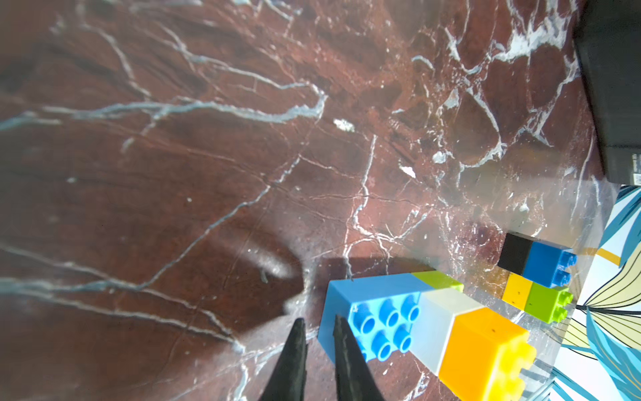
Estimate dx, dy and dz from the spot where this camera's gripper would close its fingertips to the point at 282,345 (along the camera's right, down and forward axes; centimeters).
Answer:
(-1.8, 1.4, 1.1)

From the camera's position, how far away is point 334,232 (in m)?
0.108

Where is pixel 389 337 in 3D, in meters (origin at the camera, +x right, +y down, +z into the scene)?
(0.035, 0.064, 0.111)

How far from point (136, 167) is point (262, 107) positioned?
0.043 metres

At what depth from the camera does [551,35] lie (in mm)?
176

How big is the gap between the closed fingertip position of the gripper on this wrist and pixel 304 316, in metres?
0.016

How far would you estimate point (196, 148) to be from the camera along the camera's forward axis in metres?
0.073

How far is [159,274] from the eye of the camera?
7.5 cm

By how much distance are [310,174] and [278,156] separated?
0.62 inches

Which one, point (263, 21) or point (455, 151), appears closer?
point (263, 21)

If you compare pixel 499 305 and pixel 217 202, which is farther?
pixel 499 305

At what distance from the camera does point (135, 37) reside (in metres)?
0.060

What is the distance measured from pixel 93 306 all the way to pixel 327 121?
0.098 meters

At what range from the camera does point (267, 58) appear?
0.254 feet

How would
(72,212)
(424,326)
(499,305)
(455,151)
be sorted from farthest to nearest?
(499,305)
(455,151)
(424,326)
(72,212)

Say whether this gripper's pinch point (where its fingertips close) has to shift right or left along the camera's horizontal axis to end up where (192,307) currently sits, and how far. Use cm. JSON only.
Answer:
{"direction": "left", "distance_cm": 4.7}

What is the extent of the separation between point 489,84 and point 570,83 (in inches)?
5.83

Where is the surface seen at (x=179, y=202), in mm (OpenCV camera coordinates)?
(-46, 1, 73)

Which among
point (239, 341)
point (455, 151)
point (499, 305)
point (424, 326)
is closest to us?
point (239, 341)

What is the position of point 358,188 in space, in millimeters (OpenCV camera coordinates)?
(19, -5, 110)

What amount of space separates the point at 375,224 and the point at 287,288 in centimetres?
5.5

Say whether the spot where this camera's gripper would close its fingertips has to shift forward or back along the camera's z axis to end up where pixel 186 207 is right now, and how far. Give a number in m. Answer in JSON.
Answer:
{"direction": "back", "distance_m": 0.021}

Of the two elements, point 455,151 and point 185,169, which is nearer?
point 185,169

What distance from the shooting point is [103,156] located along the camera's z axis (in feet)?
0.203

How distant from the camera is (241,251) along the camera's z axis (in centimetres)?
8.7

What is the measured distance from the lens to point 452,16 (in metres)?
0.118

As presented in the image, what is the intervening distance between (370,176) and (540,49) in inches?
7.23
